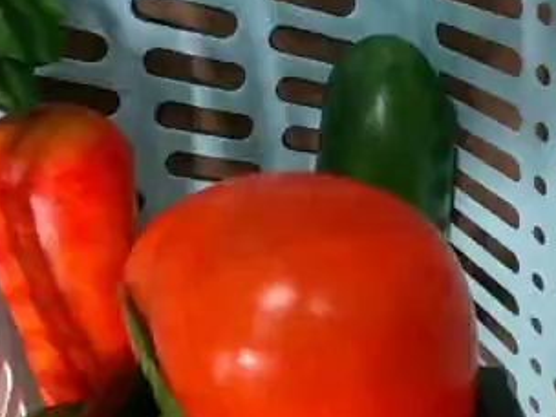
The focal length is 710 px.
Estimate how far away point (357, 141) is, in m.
0.222
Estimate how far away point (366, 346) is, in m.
0.115
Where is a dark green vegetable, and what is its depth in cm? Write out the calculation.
Position in the image: (388, 119)
Endpoints: (320, 128), (455, 139)
Size in the image = √((455 − 320)² + (139 − 128)²) = 135 px
Actual size ≈ 4.4 cm
Depth = focal length × actual size / size in the image = 710 × 4.4 / 135 = 23.1 cm
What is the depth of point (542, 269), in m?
0.213
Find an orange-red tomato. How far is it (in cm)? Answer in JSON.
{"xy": [308, 374], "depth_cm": 11.3}
